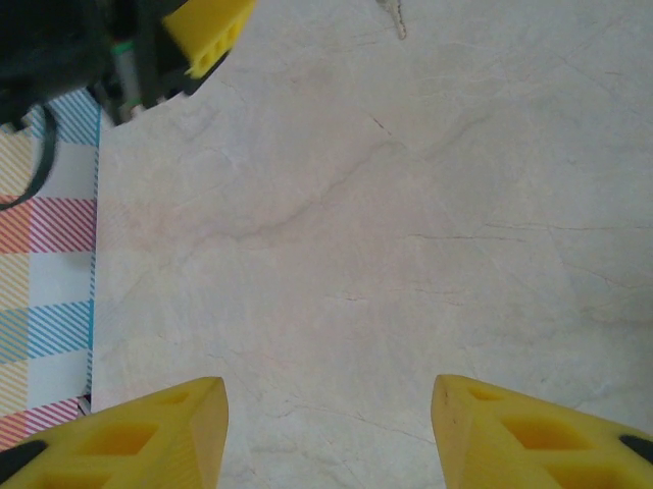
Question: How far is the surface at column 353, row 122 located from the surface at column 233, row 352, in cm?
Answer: 23 cm

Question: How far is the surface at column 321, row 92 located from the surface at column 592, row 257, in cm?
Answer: 20 cm

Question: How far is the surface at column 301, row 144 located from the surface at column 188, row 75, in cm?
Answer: 12 cm

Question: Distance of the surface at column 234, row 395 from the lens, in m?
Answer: Estimated at 0.37 m.

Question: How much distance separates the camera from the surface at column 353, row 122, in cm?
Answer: 27 cm.

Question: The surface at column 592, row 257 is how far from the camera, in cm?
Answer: 18 cm.

